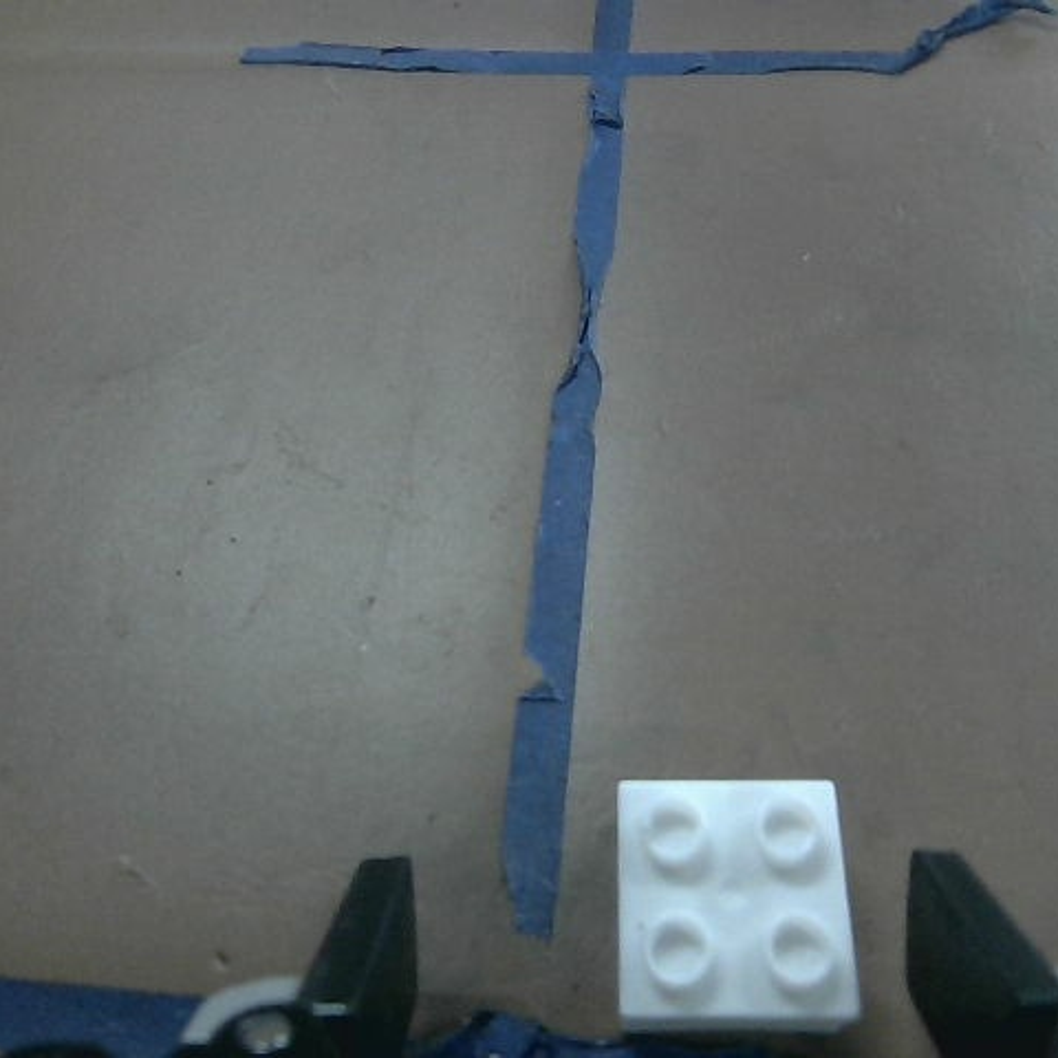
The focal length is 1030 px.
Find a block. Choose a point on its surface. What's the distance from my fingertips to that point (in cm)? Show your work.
Where the fingertips would meet: pixel (657, 898), depth ≈ 16.0 cm
Block: pixel (737, 915), depth ≈ 14.2 cm
Forward = object depth - fingertip depth = 14.2 - 16.0 = -1.8 cm
Right of the fingertips ≈ 1.0 cm
Down from the fingertips ≈ -0.4 cm
Distance = sqrt(forward^2 + right^2 + down^2) = sqrt((-1.8)^2 + 1.0^2 + (-0.4)^2) = 2.1 cm
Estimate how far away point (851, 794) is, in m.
0.170
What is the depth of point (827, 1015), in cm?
13.5
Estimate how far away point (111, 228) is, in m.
0.251
